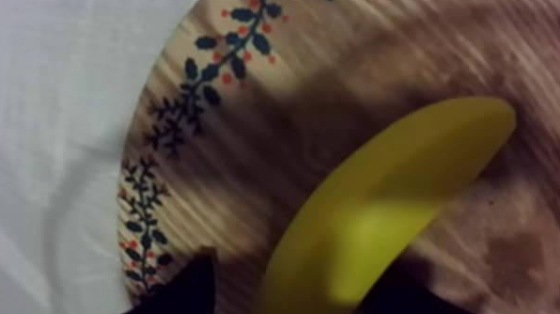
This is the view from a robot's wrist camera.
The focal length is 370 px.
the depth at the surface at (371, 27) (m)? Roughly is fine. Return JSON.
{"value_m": 0.13}

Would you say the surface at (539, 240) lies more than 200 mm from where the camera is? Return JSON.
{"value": false}

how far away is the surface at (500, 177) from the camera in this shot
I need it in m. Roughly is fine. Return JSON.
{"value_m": 0.13}

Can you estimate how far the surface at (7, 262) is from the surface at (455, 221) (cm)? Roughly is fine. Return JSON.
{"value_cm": 32}

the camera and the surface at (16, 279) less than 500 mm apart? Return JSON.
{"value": true}

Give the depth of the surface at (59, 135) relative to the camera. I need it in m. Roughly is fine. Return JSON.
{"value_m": 0.18}

